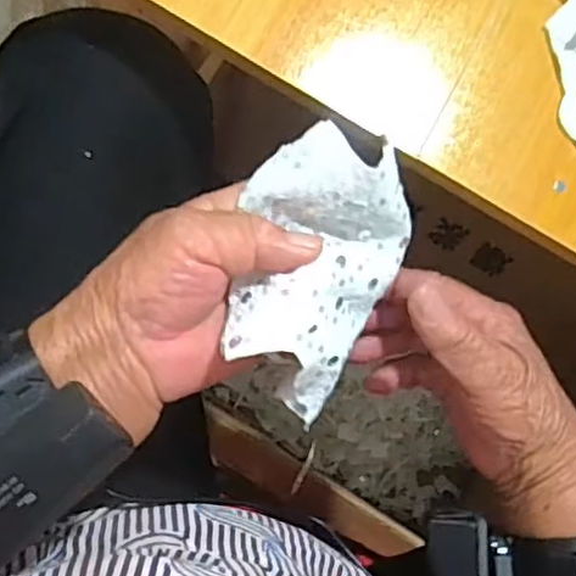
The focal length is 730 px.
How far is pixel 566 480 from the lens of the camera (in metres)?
0.33

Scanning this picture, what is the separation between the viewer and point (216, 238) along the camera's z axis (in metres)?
0.29

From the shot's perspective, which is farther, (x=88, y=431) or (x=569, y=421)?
(x=569, y=421)

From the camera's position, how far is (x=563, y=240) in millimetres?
348

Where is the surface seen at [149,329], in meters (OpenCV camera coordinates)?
(-0.055, 0.017, 0.291)

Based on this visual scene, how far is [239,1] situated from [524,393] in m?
0.22

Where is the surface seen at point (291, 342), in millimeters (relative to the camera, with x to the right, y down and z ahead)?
(2, 22, 288)

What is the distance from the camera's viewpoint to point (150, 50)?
411 mm

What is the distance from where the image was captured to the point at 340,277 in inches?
12.22

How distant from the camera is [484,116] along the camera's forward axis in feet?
1.15

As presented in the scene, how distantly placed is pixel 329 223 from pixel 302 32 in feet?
0.29

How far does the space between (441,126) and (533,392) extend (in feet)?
0.43

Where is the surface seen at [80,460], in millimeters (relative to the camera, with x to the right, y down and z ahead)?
(-68, 58, 238)

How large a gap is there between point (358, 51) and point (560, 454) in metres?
0.21

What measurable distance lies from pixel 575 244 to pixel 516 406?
0.08m

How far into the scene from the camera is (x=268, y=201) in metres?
0.31

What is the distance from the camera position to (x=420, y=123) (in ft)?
1.13

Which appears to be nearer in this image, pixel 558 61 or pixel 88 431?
pixel 88 431

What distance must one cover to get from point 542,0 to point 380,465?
1.663ft

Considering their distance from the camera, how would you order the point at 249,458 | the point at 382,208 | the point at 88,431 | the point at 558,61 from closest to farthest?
the point at 88,431
the point at 382,208
the point at 558,61
the point at 249,458

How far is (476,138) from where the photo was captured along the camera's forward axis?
1.145ft

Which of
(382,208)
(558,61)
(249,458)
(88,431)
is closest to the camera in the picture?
(88,431)
